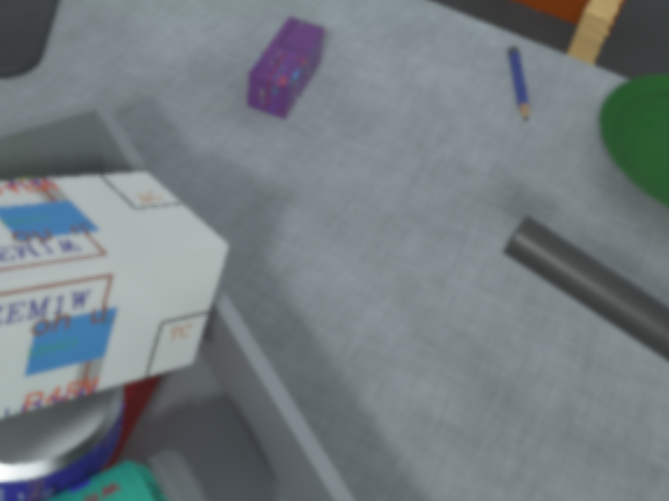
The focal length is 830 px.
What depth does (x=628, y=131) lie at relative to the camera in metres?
0.64

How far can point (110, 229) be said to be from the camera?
1.186 feet

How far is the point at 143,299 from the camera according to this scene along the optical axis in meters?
0.36

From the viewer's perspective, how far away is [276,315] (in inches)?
20.01
